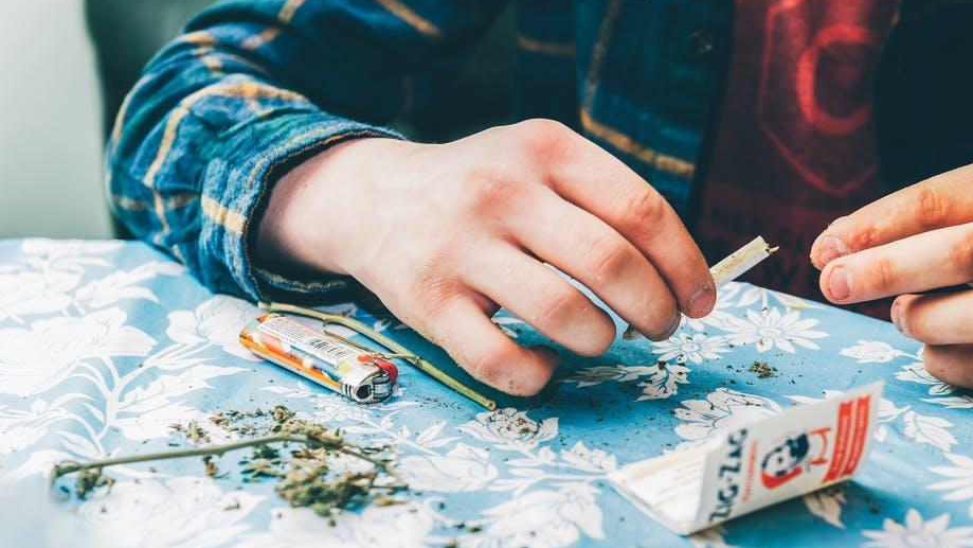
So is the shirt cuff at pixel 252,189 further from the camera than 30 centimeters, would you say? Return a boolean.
true
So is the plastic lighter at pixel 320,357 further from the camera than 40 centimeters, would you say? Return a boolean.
true
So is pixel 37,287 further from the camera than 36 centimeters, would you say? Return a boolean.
true
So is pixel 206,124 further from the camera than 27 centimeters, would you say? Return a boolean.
true
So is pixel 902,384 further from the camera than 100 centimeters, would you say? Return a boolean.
false
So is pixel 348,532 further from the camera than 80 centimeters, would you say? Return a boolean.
false
